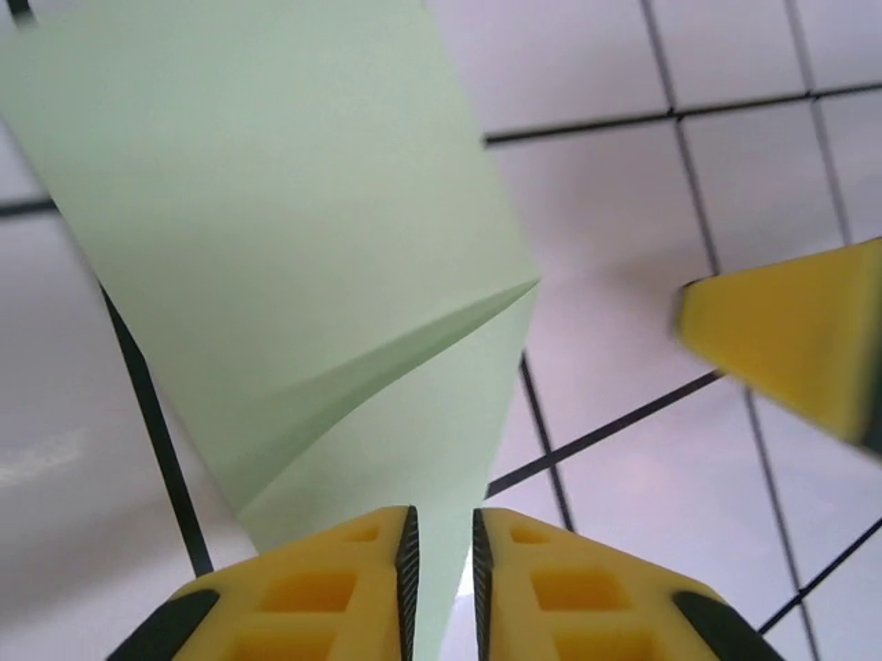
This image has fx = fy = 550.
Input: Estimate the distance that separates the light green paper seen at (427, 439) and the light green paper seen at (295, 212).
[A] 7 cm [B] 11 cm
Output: [A] 7 cm
